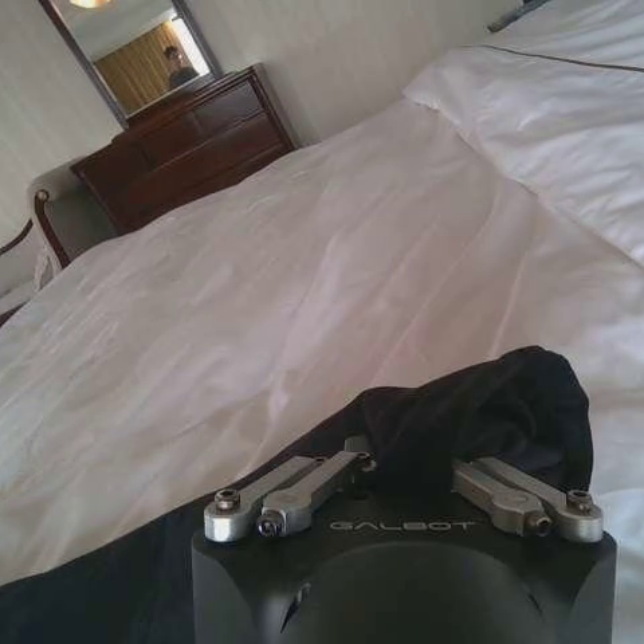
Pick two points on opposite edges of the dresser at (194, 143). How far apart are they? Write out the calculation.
True size ≈ 114.6 cm
Opposite edges: (91, 191), (273, 108)
Size in pixels = √((273 - 91)² + (191 - 108)²) = 200 px
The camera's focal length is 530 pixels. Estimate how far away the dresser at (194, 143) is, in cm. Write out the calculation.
Distance = focal length × true size / size in pixels = 530 × 114.6 / 200 = 303.7 cm
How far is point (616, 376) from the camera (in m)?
0.315
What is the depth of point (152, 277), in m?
0.997
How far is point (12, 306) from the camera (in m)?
3.006
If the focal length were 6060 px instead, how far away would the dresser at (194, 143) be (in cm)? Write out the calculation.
Distance = focal length × true size / size in pixels = 6060 × 114.6 / 200 = 3472.4 cm
